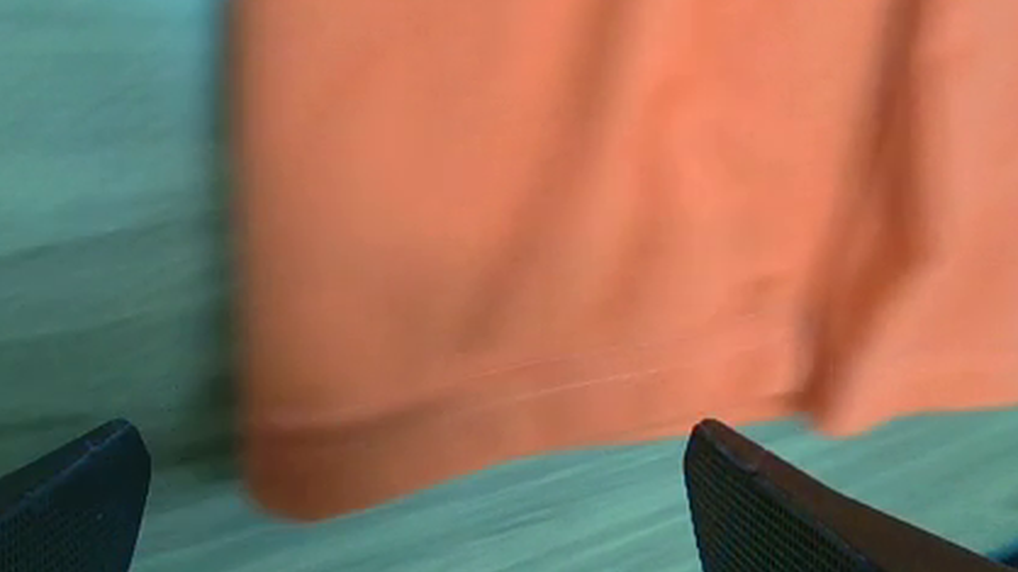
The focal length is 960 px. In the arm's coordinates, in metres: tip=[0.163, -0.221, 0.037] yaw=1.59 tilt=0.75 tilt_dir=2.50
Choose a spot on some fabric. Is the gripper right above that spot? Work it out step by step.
Fabric: at (678, 59)
Where the gripper would land: (346, 395)
Offset right in the picture ≈ 0.071 m
Offset up in the picture ≈ 0.056 m
Picture right, in the arm's axes = (cos(yaw), sin(yaw)) = (cos(1.59), sin(1.59)) = (-0.019, 1.000)
Picture up, in the arm's axes = (-sin(yaw), cos(yaw)) = (-1.000, -0.019)
Move = offset right × picture right + offset up × picture up = 0.071 × (-0.019, 1.000) + 0.056 × (-1.000, -0.019) = (-0.057, 0.070) m
Target = tip + move = (0.163, -0.221) + (-0.057, 0.070) = (0.106, -0.151) m
Length of the move = √((-0.057)² + 0.070²) = 0.090 m
Lined up (within 0.02 m)? 0.090 ≥ 0.02, so no
